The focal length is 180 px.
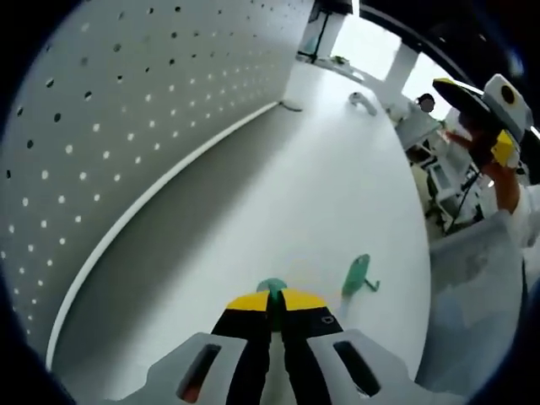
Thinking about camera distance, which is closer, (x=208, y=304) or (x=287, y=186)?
(x=208, y=304)

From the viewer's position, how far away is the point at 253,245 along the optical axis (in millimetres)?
159

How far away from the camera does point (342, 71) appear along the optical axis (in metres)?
2.30

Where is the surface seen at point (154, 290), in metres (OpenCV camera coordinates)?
(-0.097, 0.070, 0.113)

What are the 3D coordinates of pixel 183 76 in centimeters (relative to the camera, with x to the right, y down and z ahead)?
(-8.2, -11.9, 11.8)

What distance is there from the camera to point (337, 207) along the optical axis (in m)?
0.21

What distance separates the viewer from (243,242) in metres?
0.16

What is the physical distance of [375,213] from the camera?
0.22 m

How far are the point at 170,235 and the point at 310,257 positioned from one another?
0.13 metres

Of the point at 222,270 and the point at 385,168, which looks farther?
the point at 385,168

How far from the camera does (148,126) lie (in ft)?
0.39

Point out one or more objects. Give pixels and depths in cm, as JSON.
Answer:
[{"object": "white tabletop", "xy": [321, 168], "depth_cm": 24.8}]

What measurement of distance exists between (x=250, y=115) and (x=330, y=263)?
0.27 meters

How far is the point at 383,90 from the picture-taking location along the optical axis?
11.435ft

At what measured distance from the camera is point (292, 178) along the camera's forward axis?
22.2 cm

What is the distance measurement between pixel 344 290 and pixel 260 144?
8.54 inches

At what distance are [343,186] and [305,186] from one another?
0.06 meters

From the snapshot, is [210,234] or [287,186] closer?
[210,234]
